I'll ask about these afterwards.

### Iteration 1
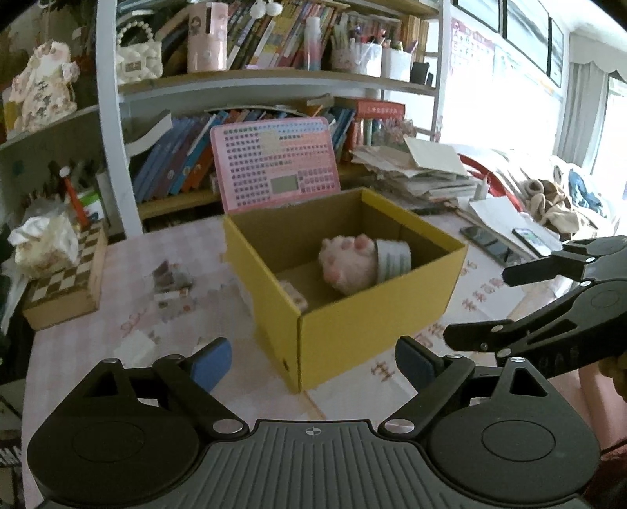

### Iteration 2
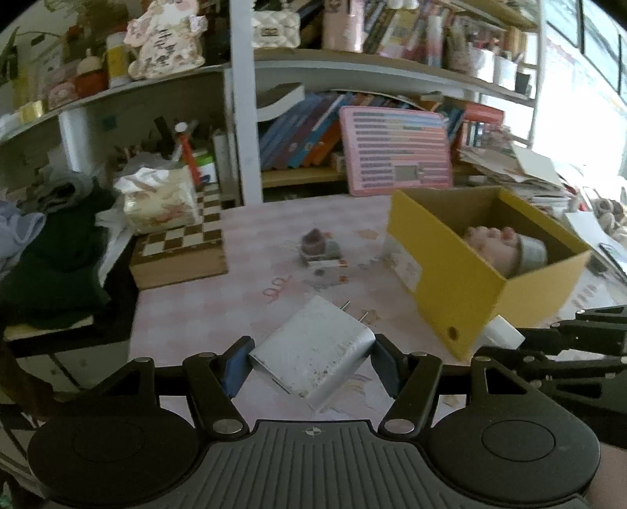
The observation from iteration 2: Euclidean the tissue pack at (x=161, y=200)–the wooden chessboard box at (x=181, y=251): 3.5 inches
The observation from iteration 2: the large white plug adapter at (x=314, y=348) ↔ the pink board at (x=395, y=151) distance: 25.6 inches
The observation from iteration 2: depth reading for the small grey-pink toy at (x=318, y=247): 16.4 inches
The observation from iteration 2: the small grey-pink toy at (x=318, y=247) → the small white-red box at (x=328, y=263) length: 1.5 inches
